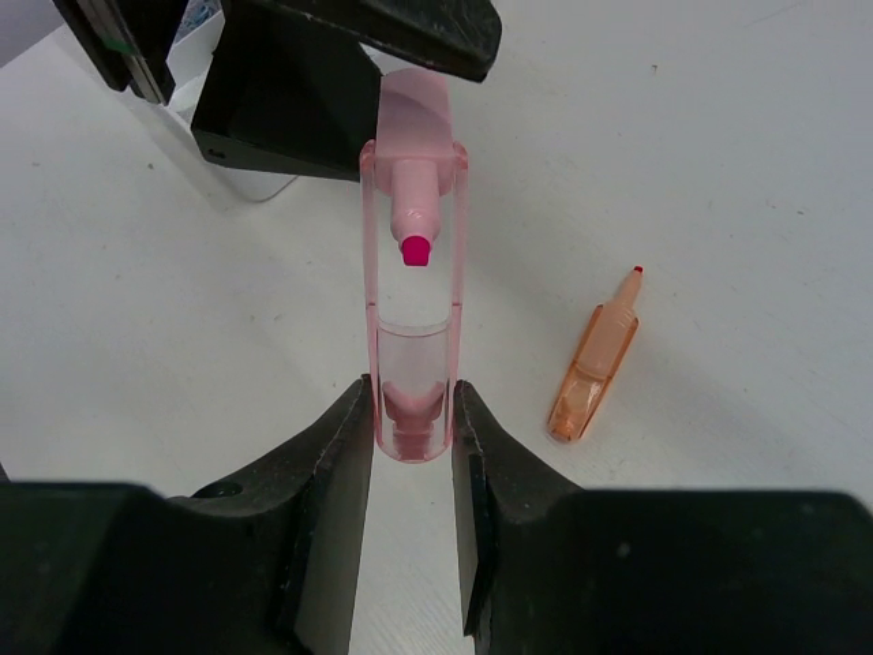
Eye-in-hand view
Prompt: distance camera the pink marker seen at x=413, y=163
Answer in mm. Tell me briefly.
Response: Close to 124 mm.

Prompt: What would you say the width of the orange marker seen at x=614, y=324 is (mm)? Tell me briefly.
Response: Around 24 mm, I'd say.

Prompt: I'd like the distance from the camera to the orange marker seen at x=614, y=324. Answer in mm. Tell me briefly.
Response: Somewhere near 311 mm.

